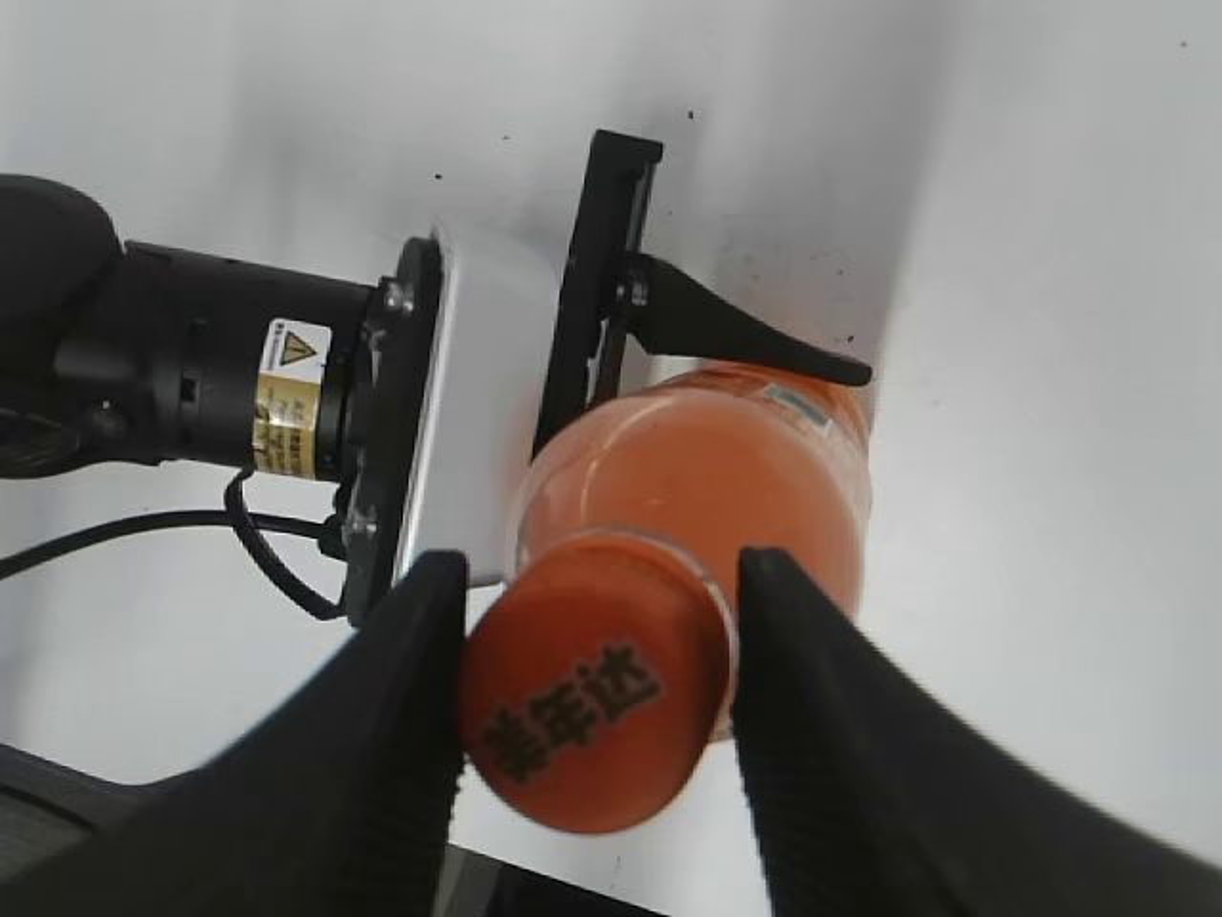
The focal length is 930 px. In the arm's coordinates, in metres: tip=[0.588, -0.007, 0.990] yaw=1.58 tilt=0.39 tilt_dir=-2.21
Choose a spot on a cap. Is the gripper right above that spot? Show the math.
Cap: pixel (592, 707)
Going straight down, the gripper lands at: (606, 621)
Gap right in the picture ≈ 0.005 m
Gap up in the picture ≈ -0.001 m
Picture right, in the arm's axes = (cos(yaw), sin(yaw)) = (cos(1.58), sin(1.58)) = (-0.009, 1.000)
Picture up, in the arm's axes = (-sin(yaw), cos(yaw)) = (-1.000, -0.009)
Move = gap right × picture right + gap up × picture up = 0.005 × (-0.009, 1.000) + (-0.001) × (-1.000, -0.009) = (0.001, 0.005) m
New position = tip + move = (0.588, -0.007) + (0.001, 0.005) = (0.589, -0.002) m
Distance to move = √(0.001² + 0.005²) = 0.005 m
Lined up (within 0.02 m)? 0.005 < 0.02, so yes
